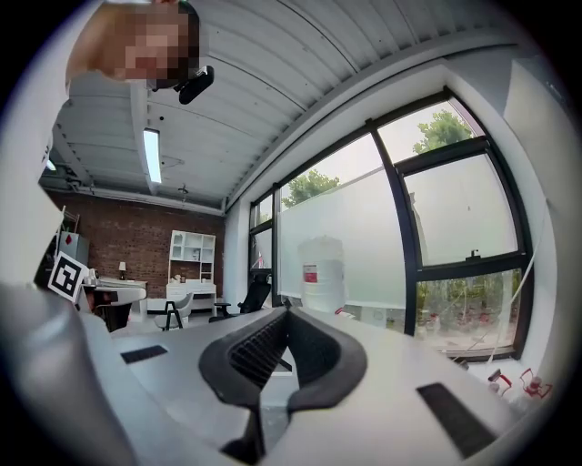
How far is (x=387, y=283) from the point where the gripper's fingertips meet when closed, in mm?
1182

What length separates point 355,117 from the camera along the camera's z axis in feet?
3.459

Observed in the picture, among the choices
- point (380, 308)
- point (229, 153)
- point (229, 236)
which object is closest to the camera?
point (380, 308)

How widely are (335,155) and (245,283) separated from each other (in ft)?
8.762

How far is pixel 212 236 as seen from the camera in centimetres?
314.6

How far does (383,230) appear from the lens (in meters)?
1.011

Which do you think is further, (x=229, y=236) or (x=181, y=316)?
(x=229, y=236)

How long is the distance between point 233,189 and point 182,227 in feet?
5.117

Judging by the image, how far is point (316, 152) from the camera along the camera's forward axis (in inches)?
62.71

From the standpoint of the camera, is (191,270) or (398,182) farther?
(191,270)

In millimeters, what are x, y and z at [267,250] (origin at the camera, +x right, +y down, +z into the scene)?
(-408, 206, 2423)

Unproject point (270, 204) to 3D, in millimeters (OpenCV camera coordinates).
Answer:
(-376, -657, 2504)

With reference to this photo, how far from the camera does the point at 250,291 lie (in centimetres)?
193.0

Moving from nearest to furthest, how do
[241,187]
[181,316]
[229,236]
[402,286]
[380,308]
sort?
[402,286] < [380,308] < [181,316] < [241,187] < [229,236]

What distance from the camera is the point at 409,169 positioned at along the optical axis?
0.801 m

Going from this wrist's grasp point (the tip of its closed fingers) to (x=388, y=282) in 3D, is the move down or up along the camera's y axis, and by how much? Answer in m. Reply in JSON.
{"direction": "down", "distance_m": 0.293}

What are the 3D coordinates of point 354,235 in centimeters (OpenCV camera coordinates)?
(59.8, -3.8, 121.4)

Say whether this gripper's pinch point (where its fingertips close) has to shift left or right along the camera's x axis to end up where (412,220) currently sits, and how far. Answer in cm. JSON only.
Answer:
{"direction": "right", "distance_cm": 88.4}

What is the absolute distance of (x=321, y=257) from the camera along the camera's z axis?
71.3 centimetres

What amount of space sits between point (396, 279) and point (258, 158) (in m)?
2.430

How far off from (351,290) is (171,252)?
136.18 inches

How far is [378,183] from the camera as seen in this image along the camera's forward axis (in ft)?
3.474

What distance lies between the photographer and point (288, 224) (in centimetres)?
197.8

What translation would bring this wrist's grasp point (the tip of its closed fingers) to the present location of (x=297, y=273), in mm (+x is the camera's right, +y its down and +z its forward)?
(101, 387, 1620)

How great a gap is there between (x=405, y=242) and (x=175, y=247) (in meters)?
3.825

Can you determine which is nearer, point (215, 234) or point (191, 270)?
point (191, 270)

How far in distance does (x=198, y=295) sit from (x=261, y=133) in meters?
3.573
